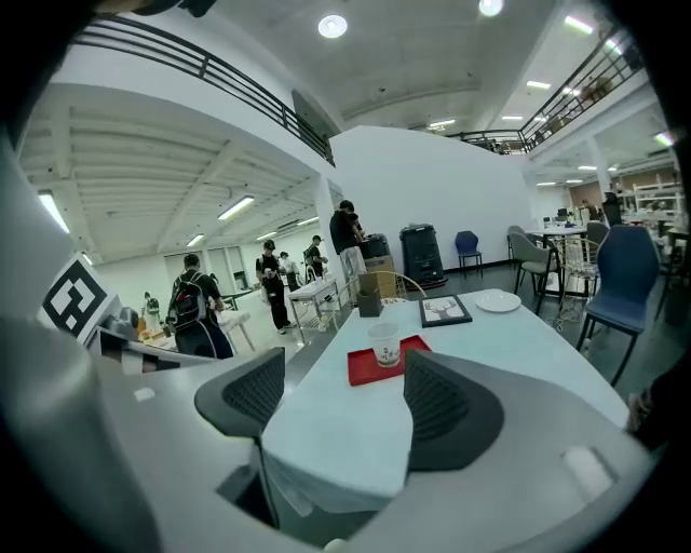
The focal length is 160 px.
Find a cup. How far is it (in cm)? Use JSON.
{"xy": [390, 355], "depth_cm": 32.0}
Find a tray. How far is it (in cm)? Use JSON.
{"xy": [363, 367], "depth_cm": 35.2}
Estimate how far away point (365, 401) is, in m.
0.261
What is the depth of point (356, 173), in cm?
317.7
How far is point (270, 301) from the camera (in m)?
2.538
